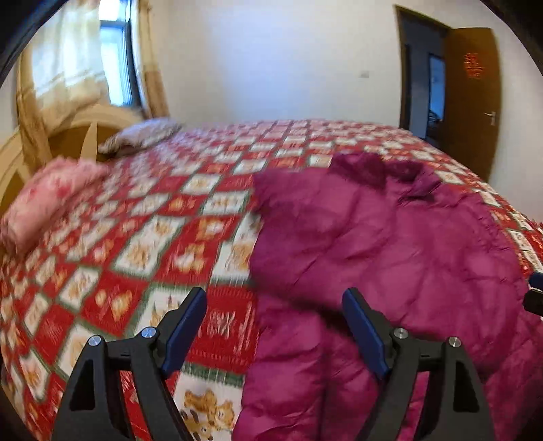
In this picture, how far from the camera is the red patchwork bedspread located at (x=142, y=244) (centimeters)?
Close to 30.0 centimeters.

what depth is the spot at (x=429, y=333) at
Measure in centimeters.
That's 12.6 centimeters.

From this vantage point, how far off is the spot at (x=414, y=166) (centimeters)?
Roughly 34.6 centimeters from the viewpoint.

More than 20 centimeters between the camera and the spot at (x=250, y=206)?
yes

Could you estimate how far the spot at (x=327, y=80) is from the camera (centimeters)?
I'd estimate 164.6 centimeters.

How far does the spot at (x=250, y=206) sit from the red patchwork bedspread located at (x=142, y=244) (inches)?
Estimated: 7.9 inches.

